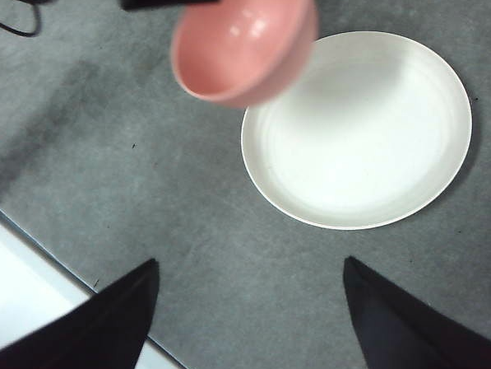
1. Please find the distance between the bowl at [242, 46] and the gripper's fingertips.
10.7 in
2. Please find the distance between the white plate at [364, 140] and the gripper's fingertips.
10.2 in
